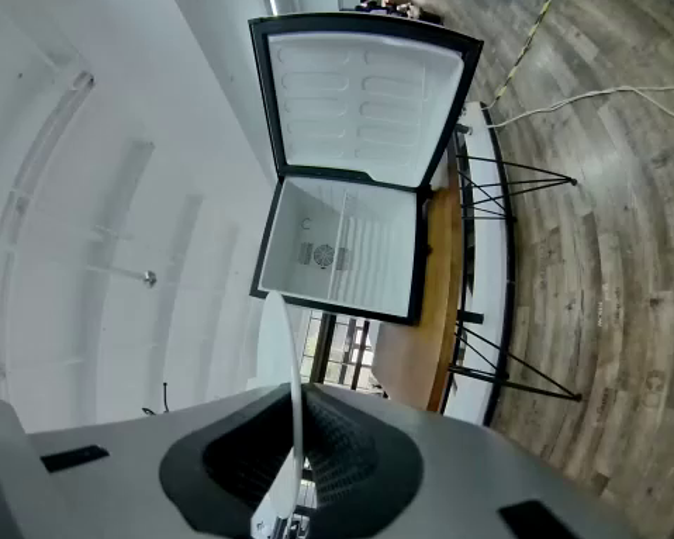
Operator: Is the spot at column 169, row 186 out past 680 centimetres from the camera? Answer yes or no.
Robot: no
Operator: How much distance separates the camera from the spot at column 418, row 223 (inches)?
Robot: around 32.0 inches
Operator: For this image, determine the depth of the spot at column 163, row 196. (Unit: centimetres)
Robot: around 288.5 centimetres
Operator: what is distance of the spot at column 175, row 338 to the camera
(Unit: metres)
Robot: around 3.265 metres
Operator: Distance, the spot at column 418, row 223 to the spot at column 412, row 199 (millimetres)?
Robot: around 101 millimetres
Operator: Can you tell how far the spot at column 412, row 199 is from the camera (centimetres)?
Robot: around 82.8 centimetres
